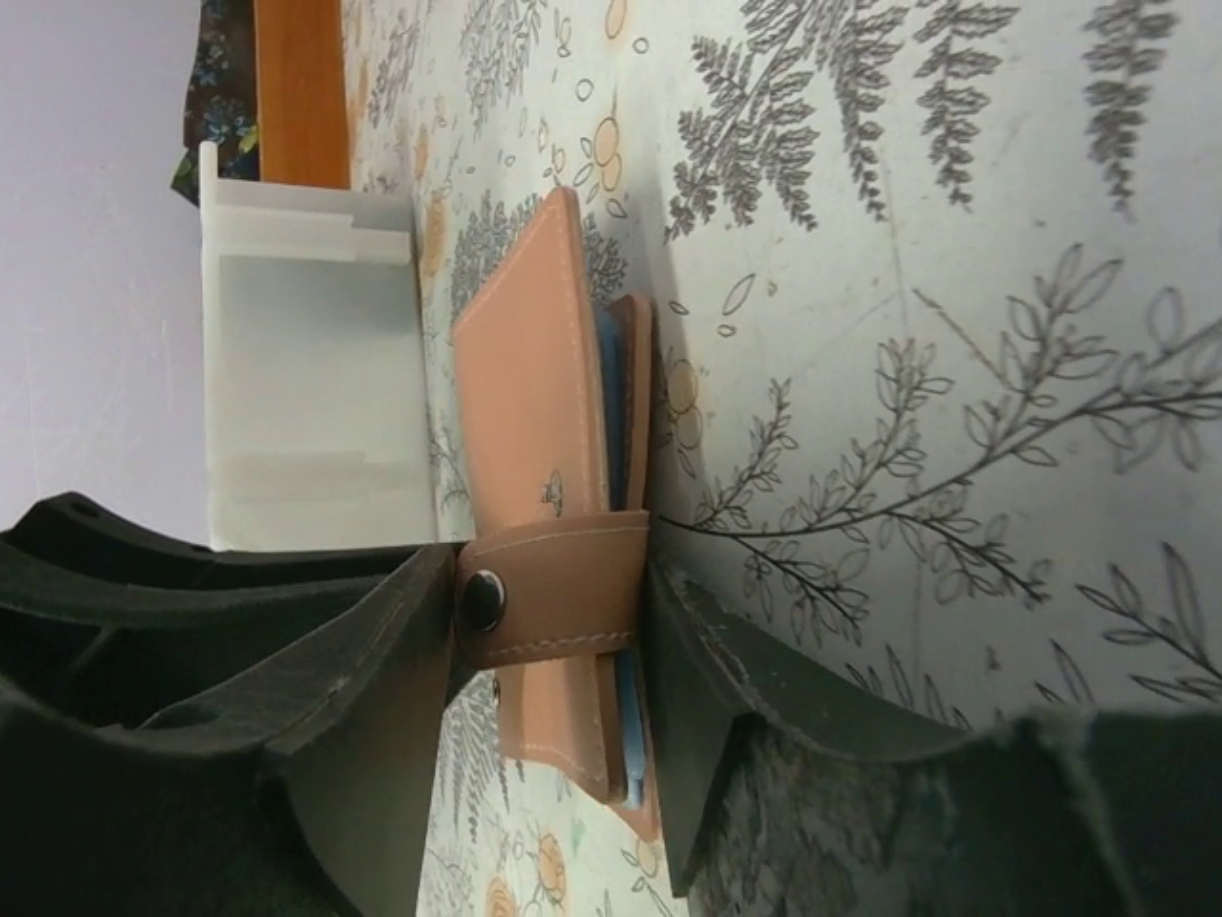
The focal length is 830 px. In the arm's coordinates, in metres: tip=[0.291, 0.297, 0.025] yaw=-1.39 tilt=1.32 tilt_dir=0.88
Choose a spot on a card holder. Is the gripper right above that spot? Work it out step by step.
Card holder: at (554, 558)
Where the gripper would land: (656, 561)
Error right in the picture ≈ 0.015 m, ignoring height (the point only appears left of the landing spot because of the viewpoint)
Error up in the picture ≈ 0.004 m
Picture right, in the arm's axes = (cos(yaw), sin(yaw)) = (cos(-1.39), sin(-1.39)) = (0.180, -0.984)
Picture up, in the arm's axes = (-sin(yaw), cos(yaw)) = (0.984, 0.180)
Move = error right × picture right + error up × picture up = 0.015 × (0.180, -0.984) + 0.004 × (0.984, 0.180) = (0.007, -0.014) m
New position = tip + move = (0.291, 0.297) + (0.007, -0.014) = (0.298, 0.283) m
Distance to move = √(0.007² + (-0.014)²) = 0.016 m
Lined up (within 0.02 m)? 0.016 < 0.02, so yes
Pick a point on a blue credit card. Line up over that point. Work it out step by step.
Blue credit card: at (627, 721)
Where the gripper would land: (656, 561)
Error right in the picture ≈ 0.012 m, ignoring height (the point only appears left of the landing spot because of the viewpoint)
Error up in the picture ≈ -0.026 m
Picture right, in the arm's axes = (cos(yaw), sin(yaw)) = (cos(-1.39), sin(-1.39)) = (0.180, -0.984)
Picture up, in the arm's axes = (-sin(yaw), cos(yaw)) = (0.984, 0.180)
Move = error right × picture right + error up × picture up = 0.012 × (0.180, -0.984) + (-0.026) × (0.984, 0.180) = (-0.023, -0.016) m
New position = tip + move = (0.291, 0.297) + (-0.023, -0.016) = (0.268, 0.281) m
Distance to move = √((-0.023)² + (-0.016)²) = 0.028 m
Lined up before moving (within 0.02 m)? 0.028 ≥ 0.02, so no
